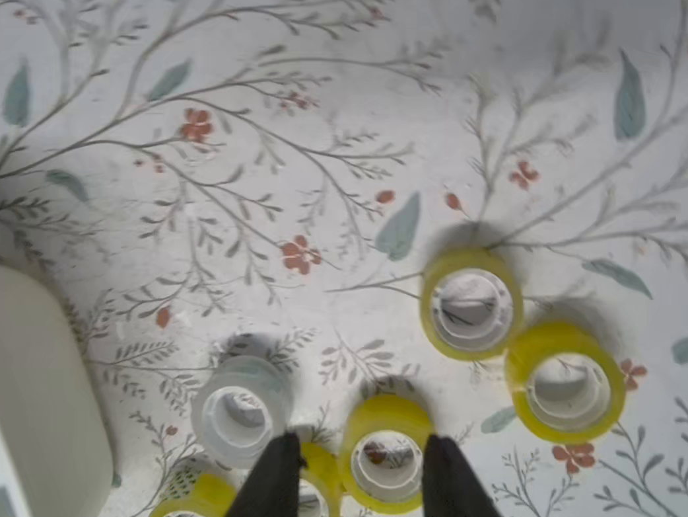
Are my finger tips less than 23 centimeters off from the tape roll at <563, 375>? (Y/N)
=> Y
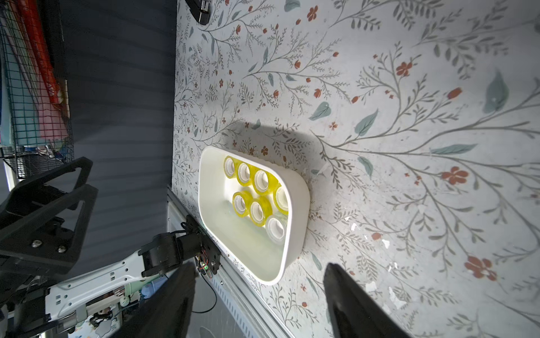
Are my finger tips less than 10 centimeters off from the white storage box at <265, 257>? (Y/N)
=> N
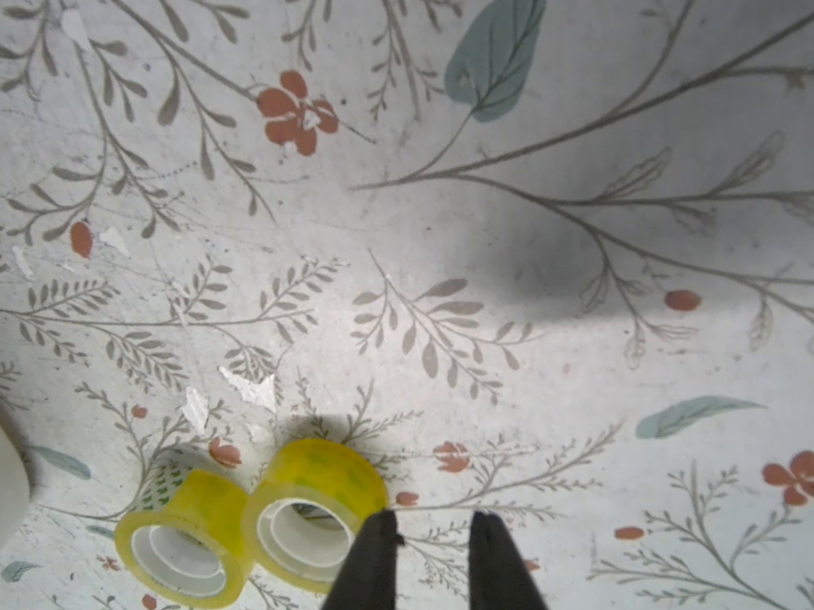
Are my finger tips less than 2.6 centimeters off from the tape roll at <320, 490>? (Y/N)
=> N
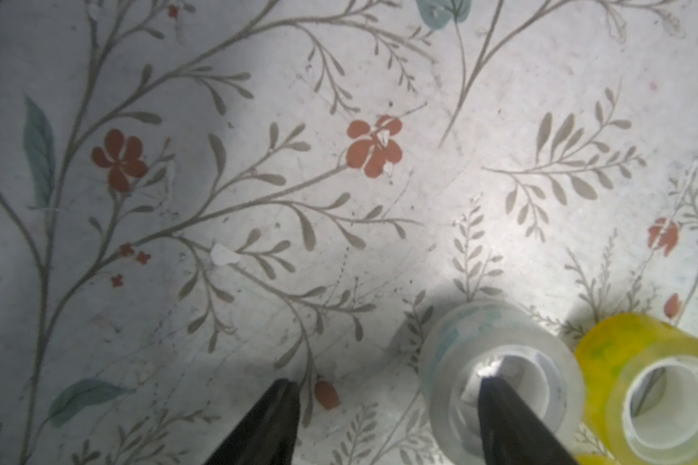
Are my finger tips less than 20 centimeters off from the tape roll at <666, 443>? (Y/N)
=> Y
